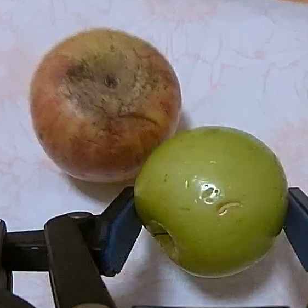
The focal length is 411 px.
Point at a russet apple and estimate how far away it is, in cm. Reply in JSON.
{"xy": [106, 104], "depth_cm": 16.0}
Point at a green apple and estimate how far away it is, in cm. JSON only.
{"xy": [211, 209], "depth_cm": 11.1}
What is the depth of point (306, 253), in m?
0.104
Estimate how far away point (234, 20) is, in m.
0.271
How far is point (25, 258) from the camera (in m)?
0.086
